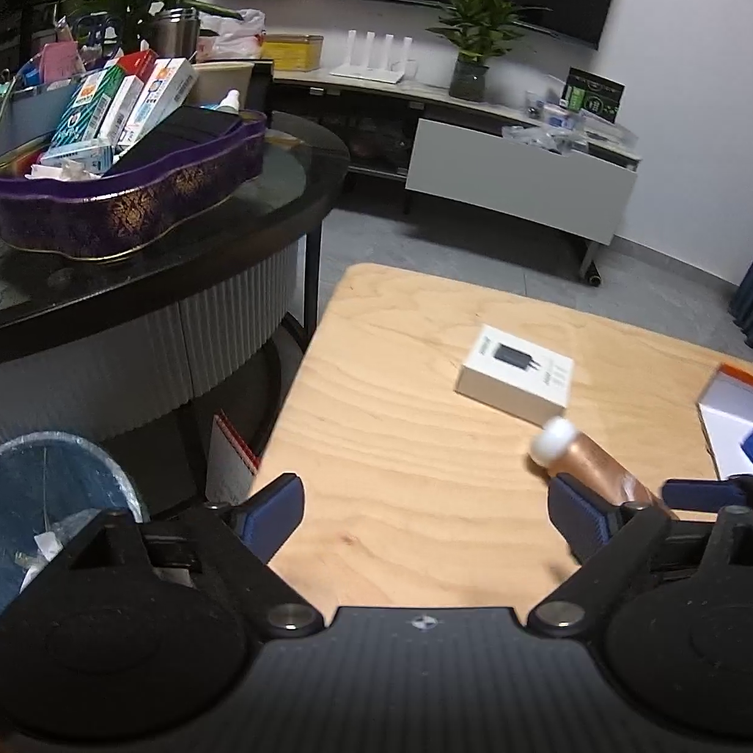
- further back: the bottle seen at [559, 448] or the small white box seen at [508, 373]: the small white box
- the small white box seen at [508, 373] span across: 7.5cm
